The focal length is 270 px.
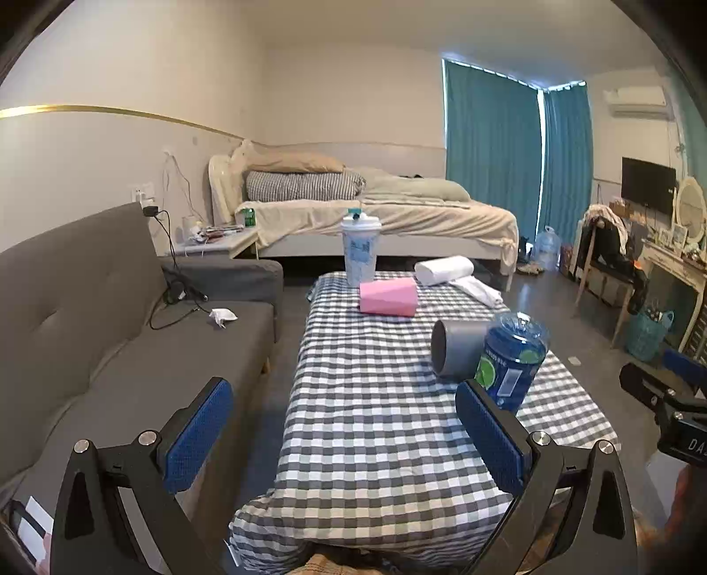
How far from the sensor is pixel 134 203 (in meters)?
0.772

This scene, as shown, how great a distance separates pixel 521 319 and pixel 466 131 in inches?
137.41

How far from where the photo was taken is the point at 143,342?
710 mm

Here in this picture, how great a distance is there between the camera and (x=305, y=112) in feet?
8.492

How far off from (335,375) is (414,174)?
3.160 m

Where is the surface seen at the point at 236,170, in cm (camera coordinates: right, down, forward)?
(-78.0, -96.4, 170.9)

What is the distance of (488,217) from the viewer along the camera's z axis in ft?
5.254

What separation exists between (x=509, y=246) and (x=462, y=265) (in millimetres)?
1397

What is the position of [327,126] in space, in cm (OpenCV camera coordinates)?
(-18.4, -204.6, 266.8)

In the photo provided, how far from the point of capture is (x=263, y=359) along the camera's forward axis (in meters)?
0.843

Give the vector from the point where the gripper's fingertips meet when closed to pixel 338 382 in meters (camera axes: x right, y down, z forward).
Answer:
(-0.006, 0.061, 0.189)

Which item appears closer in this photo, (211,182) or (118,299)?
(118,299)

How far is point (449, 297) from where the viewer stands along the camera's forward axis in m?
0.536

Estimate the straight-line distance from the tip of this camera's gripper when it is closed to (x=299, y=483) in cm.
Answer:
14.1

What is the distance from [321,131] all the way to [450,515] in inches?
131.79

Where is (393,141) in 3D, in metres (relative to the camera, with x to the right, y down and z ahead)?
(0.585, -1.888, 2.746)

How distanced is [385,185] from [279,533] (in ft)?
7.500

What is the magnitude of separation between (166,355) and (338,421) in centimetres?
65.4

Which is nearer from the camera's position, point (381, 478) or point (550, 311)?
point (381, 478)

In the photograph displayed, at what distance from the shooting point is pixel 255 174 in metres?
1.753

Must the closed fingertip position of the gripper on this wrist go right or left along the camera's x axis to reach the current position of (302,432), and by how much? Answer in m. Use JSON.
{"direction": "left", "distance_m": 0.040}

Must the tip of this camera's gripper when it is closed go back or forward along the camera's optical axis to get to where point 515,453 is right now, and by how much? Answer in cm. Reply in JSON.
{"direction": "back", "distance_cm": 7.1}

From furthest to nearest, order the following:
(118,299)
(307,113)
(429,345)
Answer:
(307,113), (118,299), (429,345)

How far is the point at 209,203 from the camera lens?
5.226ft

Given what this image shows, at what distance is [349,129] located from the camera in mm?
2689

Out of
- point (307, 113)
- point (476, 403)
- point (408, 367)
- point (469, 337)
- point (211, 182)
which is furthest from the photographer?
point (307, 113)

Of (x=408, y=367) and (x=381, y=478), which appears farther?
(x=408, y=367)
